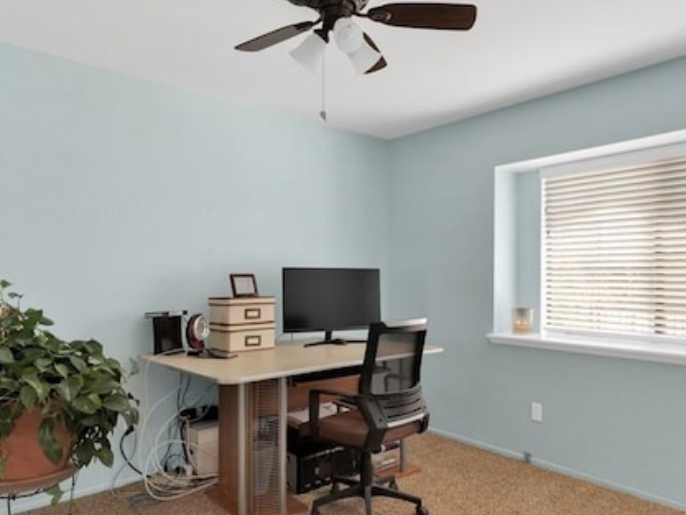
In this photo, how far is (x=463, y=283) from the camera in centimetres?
380

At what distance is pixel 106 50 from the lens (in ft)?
9.03

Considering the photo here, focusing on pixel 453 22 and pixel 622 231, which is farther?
pixel 622 231

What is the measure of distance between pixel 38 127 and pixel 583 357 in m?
3.42

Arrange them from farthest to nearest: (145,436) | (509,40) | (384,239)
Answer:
(384,239) > (145,436) > (509,40)

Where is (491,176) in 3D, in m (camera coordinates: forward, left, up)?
(3.64, -1.08, 0.58)

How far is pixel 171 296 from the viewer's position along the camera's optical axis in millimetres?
3206

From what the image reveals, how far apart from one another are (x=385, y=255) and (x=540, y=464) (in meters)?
2.06

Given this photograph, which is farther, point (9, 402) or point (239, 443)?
point (239, 443)

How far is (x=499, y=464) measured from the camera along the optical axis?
128 inches

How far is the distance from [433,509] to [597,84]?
8.69 feet

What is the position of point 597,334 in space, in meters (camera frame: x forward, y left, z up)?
(3.28, -1.71, -0.52)

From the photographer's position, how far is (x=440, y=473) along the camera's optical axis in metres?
3.12

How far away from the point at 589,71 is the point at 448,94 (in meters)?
0.85

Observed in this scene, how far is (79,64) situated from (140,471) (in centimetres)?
238

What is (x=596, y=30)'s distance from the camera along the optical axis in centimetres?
242

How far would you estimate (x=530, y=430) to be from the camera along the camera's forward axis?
331 centimetres

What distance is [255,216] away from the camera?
11.9 ft

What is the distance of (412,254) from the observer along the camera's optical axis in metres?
4.22

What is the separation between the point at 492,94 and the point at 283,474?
105 inches

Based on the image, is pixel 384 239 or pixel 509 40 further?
pixel 384 239

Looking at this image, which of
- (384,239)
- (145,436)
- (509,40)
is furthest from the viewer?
(384,239)

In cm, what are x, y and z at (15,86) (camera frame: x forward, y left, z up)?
(273, 170, 88)
